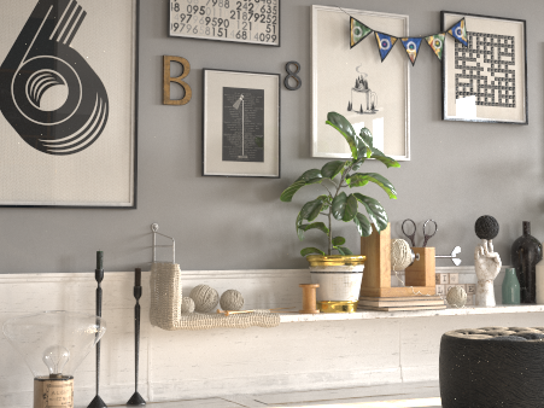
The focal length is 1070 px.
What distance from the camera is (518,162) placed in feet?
19.7

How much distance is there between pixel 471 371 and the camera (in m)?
4.29

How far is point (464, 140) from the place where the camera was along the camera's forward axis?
19.2ft

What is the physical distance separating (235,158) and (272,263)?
556mm

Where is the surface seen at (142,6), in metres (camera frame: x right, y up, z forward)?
(-0.62, 0.94, 5.11)

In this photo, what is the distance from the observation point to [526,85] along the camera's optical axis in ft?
19.7

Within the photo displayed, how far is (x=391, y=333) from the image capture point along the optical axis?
5.62m

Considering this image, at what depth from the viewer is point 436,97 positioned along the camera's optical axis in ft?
19.0

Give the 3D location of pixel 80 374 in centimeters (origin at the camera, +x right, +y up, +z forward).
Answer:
(-86, -77, 493)

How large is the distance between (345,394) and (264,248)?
0.81 m

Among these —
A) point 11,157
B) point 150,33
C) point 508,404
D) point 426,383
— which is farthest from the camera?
point 426,383

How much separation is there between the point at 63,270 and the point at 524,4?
3034mm

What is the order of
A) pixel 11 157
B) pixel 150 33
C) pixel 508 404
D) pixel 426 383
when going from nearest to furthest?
pixel 508 404, pixel 11 157, pixel 150 33, pixel 426 383

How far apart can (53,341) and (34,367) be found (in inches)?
7.3

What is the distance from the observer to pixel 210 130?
17.1 feet

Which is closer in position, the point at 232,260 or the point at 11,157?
the point at 11,157

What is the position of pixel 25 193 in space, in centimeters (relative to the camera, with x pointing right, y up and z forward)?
(-109, 5, 483)

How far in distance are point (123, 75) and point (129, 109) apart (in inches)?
6.3

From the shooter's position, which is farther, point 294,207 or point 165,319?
point 294,207

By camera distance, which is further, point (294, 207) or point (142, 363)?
point (294, 207)

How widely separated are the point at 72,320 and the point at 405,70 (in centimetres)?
229

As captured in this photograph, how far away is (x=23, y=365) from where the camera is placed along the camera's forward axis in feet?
15.8

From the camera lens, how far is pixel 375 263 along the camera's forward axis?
5.34 metres
